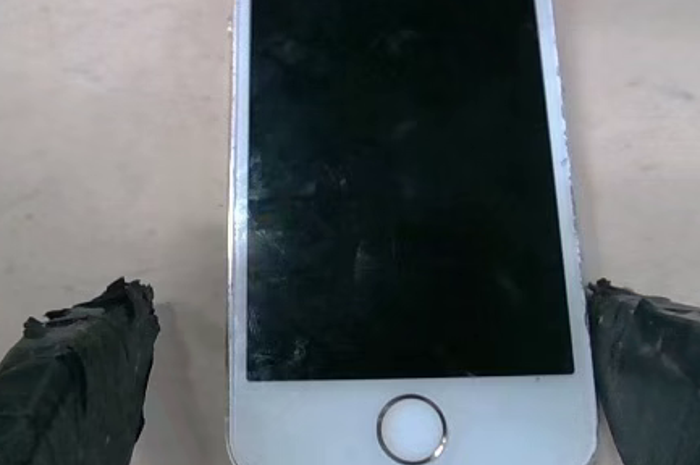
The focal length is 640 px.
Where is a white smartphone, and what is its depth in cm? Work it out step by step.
Location: (408, 343)
Endpoints: (231, 182), (569, 182)
Apparent size = 569 - 231 = 338 px
Actual size ≈ 5.5 cm
Distance from the camera = focal length × actual size / apparent size = 640 × 5.5 / 338 = 10.4 cm
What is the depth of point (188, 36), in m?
0.121
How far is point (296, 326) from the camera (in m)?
0.100
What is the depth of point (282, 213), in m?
0.104
